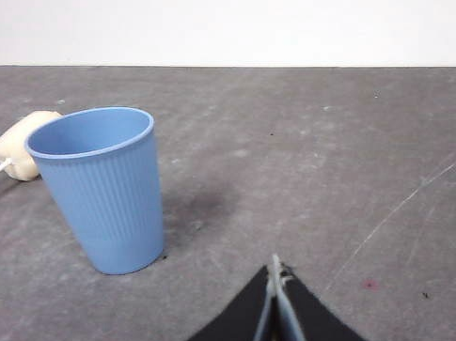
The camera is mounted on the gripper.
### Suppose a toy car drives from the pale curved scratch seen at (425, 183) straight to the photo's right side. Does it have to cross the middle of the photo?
no

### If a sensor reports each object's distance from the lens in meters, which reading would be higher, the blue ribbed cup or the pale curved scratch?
the pale curved scratch

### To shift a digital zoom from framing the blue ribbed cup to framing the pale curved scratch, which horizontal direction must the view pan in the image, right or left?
right

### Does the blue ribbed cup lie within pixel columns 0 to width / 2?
yes

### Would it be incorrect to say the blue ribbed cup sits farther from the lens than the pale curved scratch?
yes

